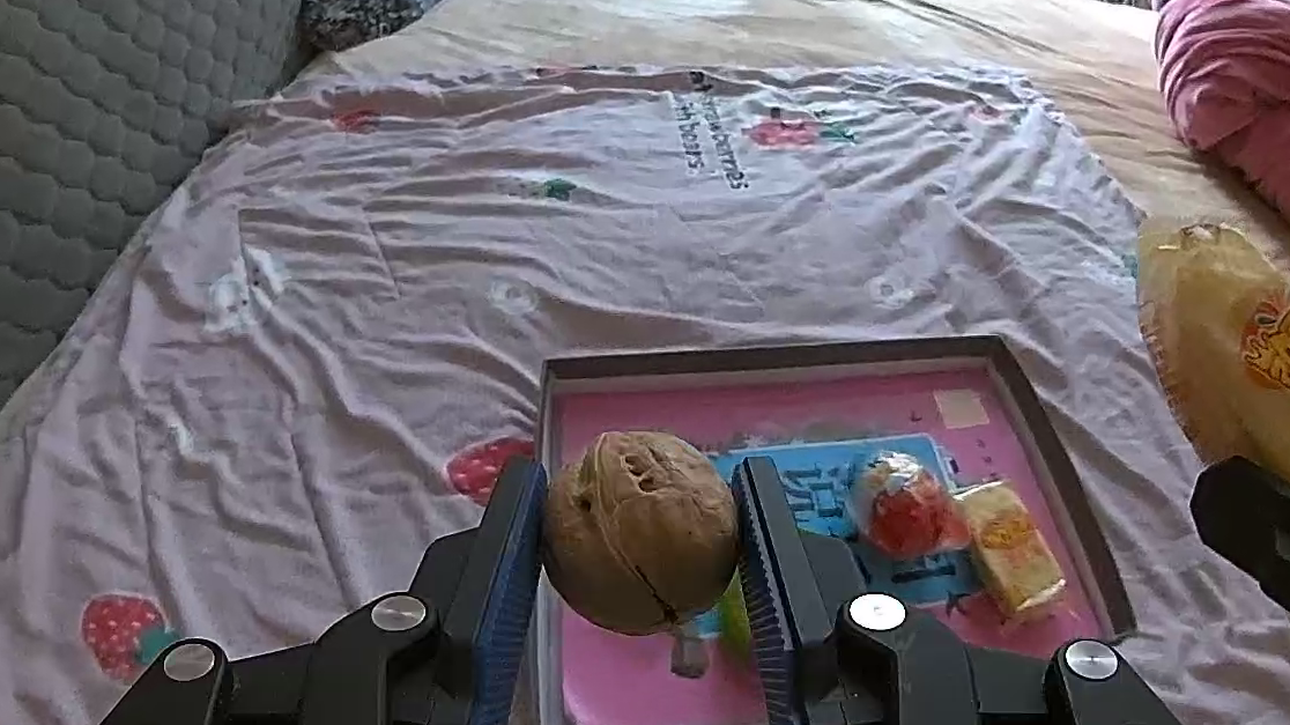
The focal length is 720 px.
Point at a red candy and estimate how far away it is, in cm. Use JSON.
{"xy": [906, 509], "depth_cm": 32.3}
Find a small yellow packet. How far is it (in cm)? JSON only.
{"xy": [1010, 549], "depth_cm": 32.2}
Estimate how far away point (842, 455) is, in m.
0.409
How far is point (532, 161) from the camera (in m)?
0.649
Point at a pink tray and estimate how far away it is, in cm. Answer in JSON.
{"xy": [1039, 414], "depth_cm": 39.4}
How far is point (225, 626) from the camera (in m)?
0.303
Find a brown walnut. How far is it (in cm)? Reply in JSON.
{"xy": [640, 532], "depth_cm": 10.1}
